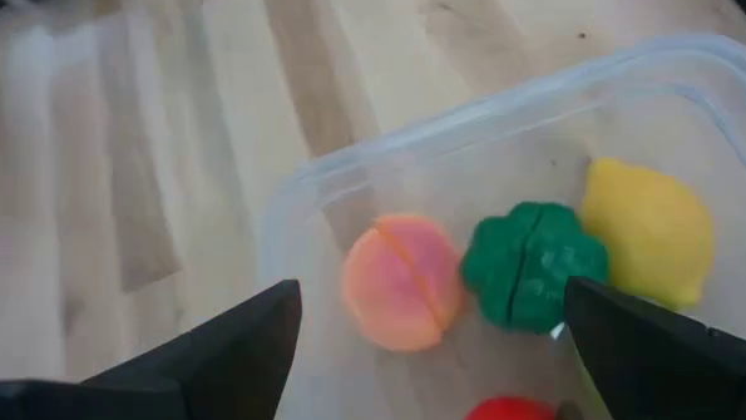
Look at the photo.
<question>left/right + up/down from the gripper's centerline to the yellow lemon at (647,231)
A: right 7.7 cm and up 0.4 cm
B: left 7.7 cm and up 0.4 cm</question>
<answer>A</answer>
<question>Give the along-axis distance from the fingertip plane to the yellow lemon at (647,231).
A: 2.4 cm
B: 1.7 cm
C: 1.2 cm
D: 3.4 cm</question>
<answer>D</answer>
